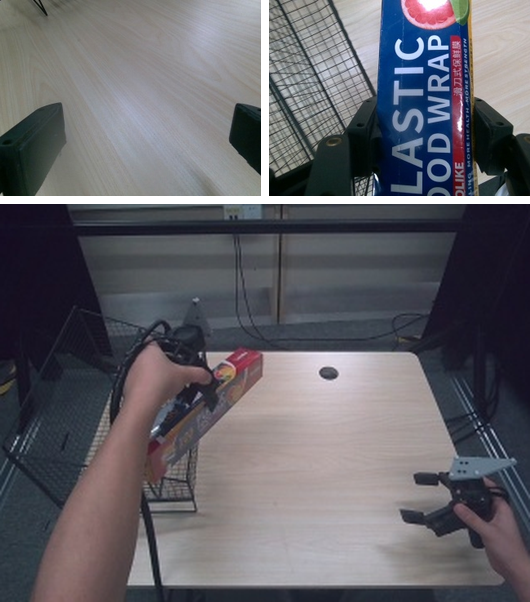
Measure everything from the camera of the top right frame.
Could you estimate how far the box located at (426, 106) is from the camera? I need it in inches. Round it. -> The depth is 3 inches.
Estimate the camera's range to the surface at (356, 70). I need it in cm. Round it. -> Somewhere near 29 centimeters.
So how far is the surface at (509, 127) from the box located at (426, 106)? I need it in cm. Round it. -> Around 3 centimeters.
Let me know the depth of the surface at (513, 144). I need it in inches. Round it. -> The camera is 3 inches from the surface at (513, 144).
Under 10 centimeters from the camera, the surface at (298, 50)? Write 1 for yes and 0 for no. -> 0
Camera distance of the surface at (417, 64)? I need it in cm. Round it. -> About 8 centimeters from the camera.
